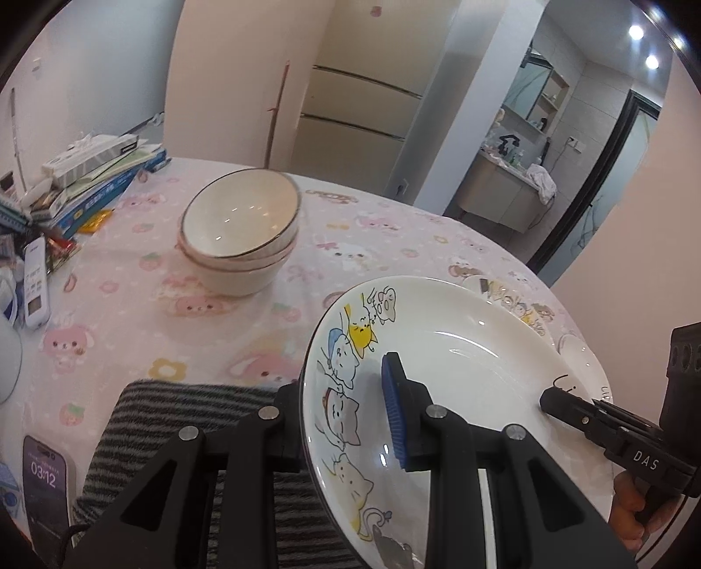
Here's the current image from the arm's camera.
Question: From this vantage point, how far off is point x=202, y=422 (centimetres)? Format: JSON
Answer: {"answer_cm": 14}

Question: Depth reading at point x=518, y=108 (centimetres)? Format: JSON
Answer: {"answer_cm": 141}

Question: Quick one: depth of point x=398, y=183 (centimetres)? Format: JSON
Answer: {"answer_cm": 174}

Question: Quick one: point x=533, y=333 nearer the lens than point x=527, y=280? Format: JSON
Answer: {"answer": true}

